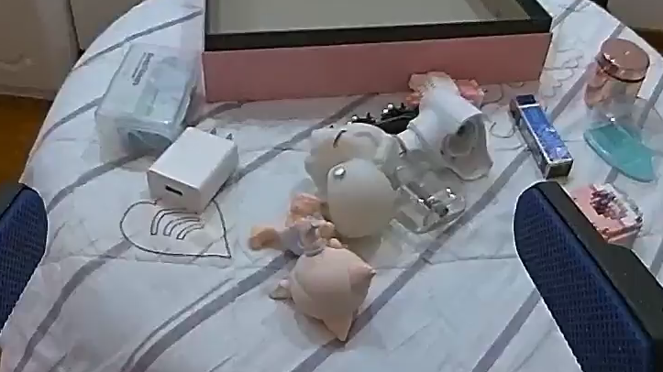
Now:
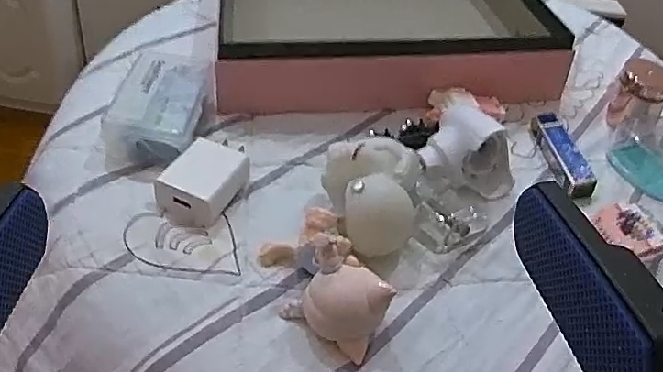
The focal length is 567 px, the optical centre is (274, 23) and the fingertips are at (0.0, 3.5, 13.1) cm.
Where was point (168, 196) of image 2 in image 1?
[160, 185]
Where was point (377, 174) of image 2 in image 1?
[358, 160]
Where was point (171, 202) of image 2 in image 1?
[163, 191]
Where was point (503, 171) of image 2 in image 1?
[482, 153]
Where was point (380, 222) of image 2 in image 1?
[361, 205]
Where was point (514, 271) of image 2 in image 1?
[492, 250]
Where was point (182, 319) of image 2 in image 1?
[179, 302]
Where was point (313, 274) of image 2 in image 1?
[299, 256]
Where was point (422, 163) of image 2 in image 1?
[402, 147]
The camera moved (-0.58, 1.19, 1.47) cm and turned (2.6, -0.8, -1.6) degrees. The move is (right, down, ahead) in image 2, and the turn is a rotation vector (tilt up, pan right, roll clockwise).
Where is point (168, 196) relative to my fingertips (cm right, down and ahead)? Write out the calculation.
In image 1: (160, 185)
Lens distortion: too large to triangulate
Depth ≈ 31.7 cm
Right of the camera ≈ -6.2 cm
Down from the camera ≈ 10.1 cm
Offset = (right, down, depth) − fingertips = (-6.2, 10.1, 31.7) − (0.0, 3.5, 13.1) = (-6.2, 6.6, 18.6) cm
Between the fingers? no
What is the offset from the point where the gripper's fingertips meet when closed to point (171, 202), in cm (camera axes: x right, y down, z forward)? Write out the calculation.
In image 1: (163, 191)
Lens distortion: too large to triangulate
Depth ≈ 31.8 cm
Right of the camera ≈ -6.1 cm
Down from the camera ≈ 10.5 cm
Offset = (right, down, depth) − fingertips = (-6.1, 10.5, 31.8) − (0.0, 3.5, 13.1) = (-6.1, 7.0, 18.7) cm
Between the fingers? no
